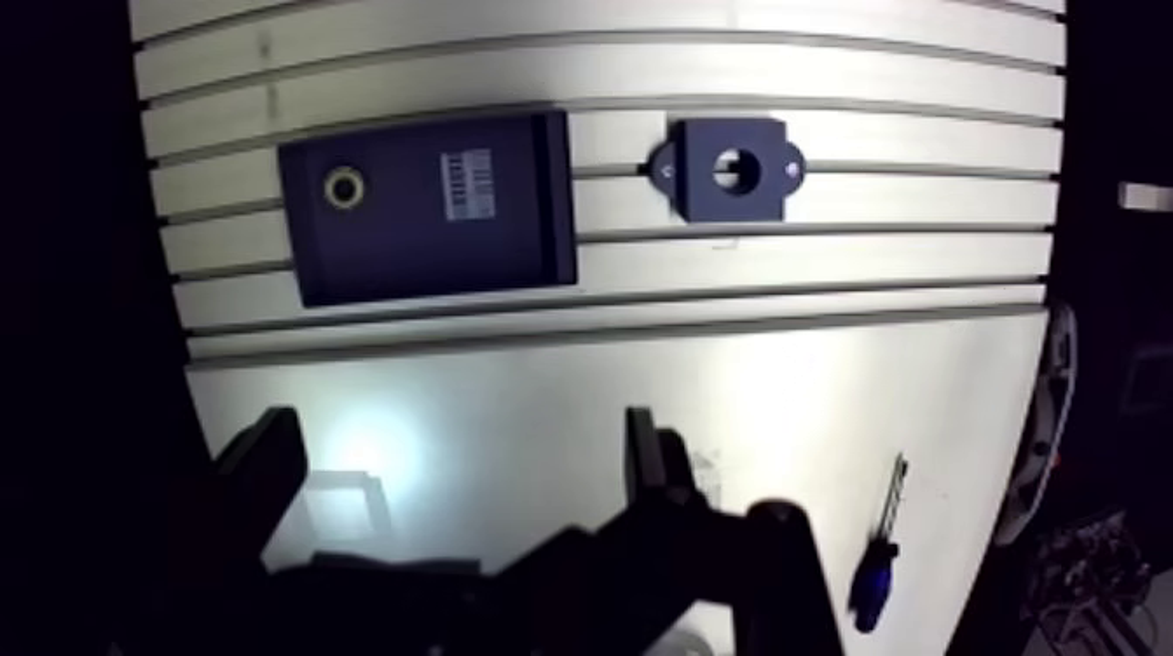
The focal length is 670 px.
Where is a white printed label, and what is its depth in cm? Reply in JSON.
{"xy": [466, 166], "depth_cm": 46.5}
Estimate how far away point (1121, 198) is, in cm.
146.6
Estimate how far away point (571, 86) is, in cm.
45.4
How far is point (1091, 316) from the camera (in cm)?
162.2
